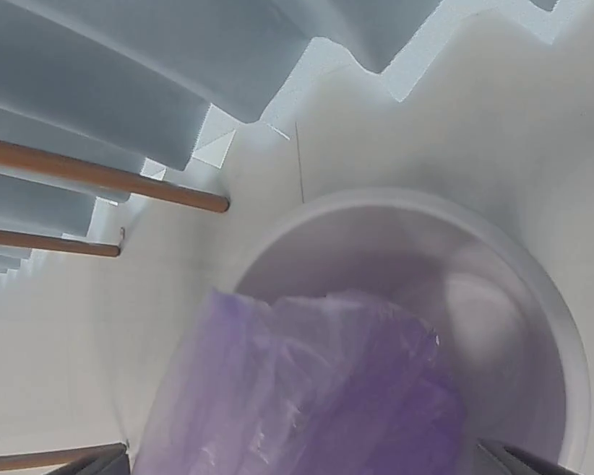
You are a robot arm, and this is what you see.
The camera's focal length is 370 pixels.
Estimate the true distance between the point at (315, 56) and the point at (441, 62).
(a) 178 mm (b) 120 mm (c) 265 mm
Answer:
(a)
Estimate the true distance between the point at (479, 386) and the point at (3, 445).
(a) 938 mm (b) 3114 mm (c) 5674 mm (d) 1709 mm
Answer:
(d)
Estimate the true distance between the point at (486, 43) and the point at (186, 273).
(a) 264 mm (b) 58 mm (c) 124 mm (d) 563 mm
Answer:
(d)
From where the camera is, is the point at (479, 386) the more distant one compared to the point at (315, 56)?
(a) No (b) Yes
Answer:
(a)
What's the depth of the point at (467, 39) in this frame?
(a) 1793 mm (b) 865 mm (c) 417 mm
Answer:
(c)
